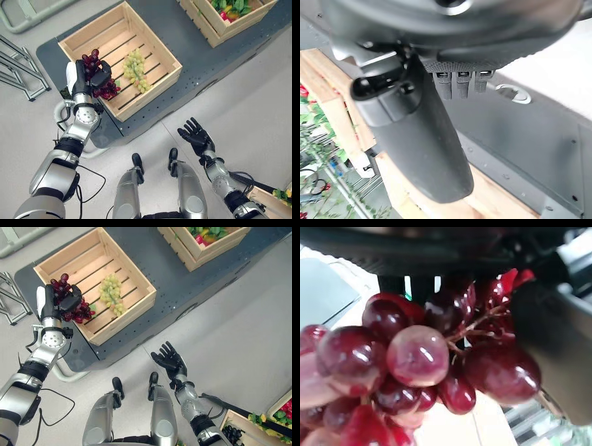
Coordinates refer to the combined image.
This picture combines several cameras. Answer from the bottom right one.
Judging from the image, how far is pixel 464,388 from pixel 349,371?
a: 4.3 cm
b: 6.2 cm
a
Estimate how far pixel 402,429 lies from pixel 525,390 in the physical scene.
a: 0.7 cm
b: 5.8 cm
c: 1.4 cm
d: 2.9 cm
b
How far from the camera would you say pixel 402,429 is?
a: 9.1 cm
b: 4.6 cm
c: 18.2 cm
a
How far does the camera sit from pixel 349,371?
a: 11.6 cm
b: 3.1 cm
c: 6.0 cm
c
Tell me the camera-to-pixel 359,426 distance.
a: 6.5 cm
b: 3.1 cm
a
